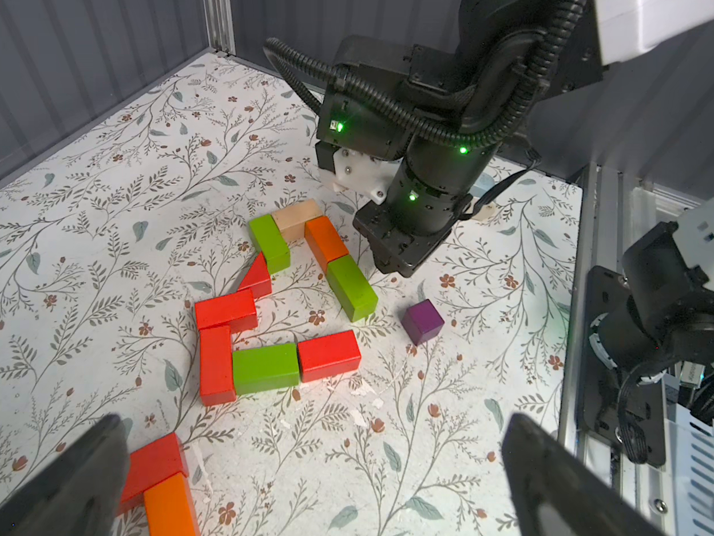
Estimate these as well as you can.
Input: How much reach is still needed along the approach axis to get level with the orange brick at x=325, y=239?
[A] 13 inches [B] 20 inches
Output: [A]
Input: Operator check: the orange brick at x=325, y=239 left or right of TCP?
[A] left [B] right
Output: [B]
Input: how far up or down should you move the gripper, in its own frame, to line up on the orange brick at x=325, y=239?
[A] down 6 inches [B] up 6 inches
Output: [A]
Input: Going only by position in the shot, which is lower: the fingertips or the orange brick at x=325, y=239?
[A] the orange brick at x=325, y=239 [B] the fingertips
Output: [B]
